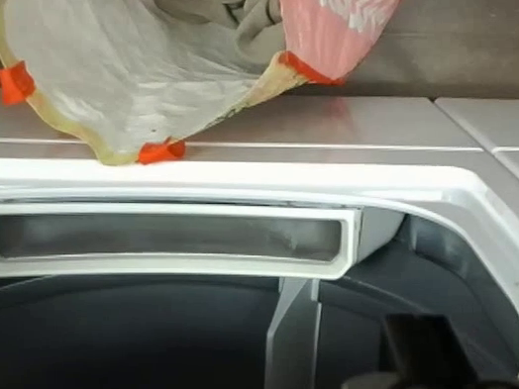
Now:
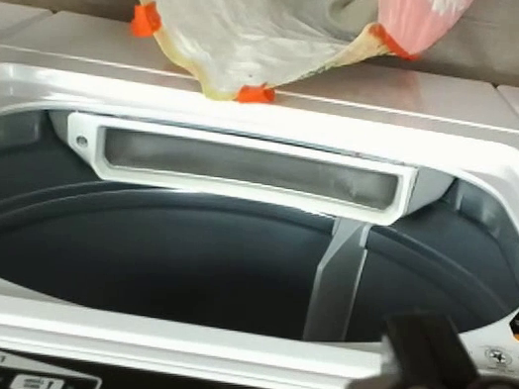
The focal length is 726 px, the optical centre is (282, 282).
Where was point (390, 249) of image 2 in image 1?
[347, 300]
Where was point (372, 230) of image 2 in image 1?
[323, 282]
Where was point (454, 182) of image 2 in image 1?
[405, 219]
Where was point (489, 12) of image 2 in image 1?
[413, 22]
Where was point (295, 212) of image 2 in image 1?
[230, 277]
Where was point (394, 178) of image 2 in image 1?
[336, 224]
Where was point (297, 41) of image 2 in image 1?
[205, 82]
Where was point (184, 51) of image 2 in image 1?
[69, 114]
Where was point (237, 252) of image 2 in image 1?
[173, 330]
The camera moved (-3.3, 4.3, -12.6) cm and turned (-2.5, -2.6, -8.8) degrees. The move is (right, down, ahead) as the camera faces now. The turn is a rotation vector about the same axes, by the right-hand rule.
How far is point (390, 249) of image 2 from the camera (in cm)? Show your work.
Match in image 1: (347, 300)
Lens distortion: small
Without the rotation = (347, 300) rotated by (2.5, 2.6, 8.8) degrees = (379, 281)
Shift in y = 281 - 249 = 32 px
Pixels from centre = 281 - 282 = -1 px
Depth = (focal length · move down - pixels from centre · move ahead) / shift = (726 · 4.3 - (-1) · (-12.6)) / 32 = (3121.8 - 12.6) / 32 = 3109.2 / 32 = 97.2 cm
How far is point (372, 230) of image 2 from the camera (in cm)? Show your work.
Match in image 1: (323, 282)
Lens distortion: small
Without the rotation = (323, 282) rotated by (2.5, 2.6, 8.8) degrees = (358, 259)
Shift in y = 259 - 230 = 29 px
Pixels from centre = 259 - 282 = -23 px
Depth = (focal length · move down - pixels from centre · move ahead) / shift = (726 · 4.3 - (-23) · (-12.6)) / 29 = (3121.8 - 289.8) / 29 = 2832 / 29 = 97.7 cm
